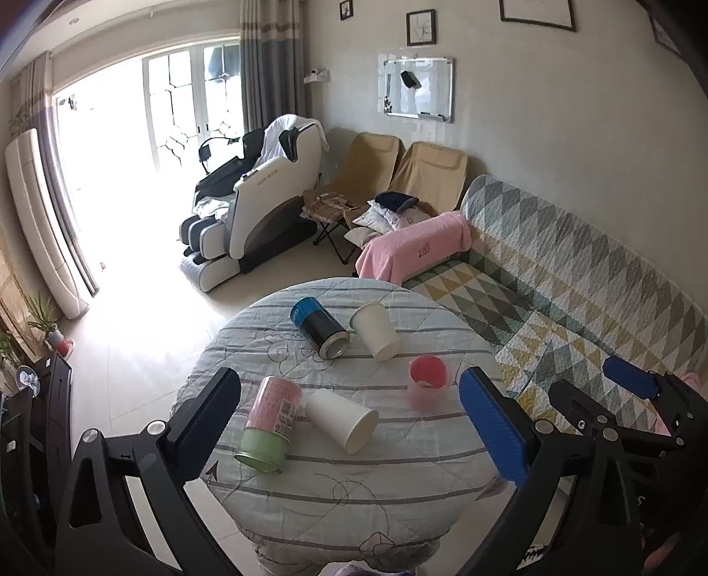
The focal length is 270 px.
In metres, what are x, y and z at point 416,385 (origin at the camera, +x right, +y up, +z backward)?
(0.097, -0.132, -0.362)

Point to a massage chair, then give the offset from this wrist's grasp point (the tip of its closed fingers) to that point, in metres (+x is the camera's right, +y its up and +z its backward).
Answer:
[261,200], offset (-0.584, 0.655, -1.589)

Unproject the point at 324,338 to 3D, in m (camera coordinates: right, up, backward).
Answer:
(-0.039, -0.077, -0.447)

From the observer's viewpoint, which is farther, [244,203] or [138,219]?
[138,219]

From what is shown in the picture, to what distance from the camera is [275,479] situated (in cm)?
30.3

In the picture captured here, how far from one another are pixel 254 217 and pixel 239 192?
0.230 m

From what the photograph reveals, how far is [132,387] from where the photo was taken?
3.752 ft

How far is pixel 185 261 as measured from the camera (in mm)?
1791

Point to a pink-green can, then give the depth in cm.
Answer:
(270, 424), 31.7 cm

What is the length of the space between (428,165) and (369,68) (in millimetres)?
983

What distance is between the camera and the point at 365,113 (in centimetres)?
186.9

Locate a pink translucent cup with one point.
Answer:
[428,381]

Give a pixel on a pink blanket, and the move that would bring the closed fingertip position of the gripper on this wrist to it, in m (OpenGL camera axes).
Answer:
(416,253), offset (0.297, 0.200, -1.014)

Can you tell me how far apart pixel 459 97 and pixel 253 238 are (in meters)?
1.642

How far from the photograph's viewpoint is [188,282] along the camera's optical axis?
6.243 ft

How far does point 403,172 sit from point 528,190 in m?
0.846

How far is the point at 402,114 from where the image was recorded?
159.4cm

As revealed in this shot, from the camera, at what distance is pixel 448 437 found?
349 mm

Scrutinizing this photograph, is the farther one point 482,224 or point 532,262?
point 482,224

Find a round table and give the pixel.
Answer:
(336, 496)

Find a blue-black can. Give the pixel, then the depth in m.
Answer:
[320, 327], 0.462 m

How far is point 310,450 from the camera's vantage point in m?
0.344
